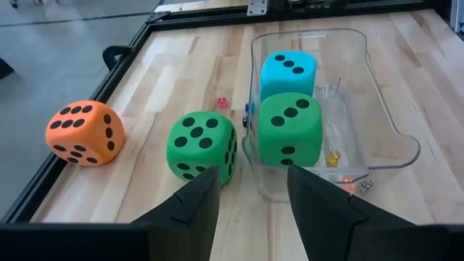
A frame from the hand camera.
Quick check: is the orange die at (84, 133) within 23 cm of the fingertips on the gripper, as the crow flies?
A. No
B. Yes
=> A
Horizontal position check: is the teal die at (291, 65) right or left of the orange die at (84, 133) in the image?
A. left
B. right
=> B
which way does the orange die at (84, 133) move in the image to get to the teal die at (291, 65), up or down?
A. up
B. down
=> A
So if the arm pushes the gripper 40 cm forward, do the fingertips end up past the teal die at (291, 65) or not?
A. Yes
B. No
=> A
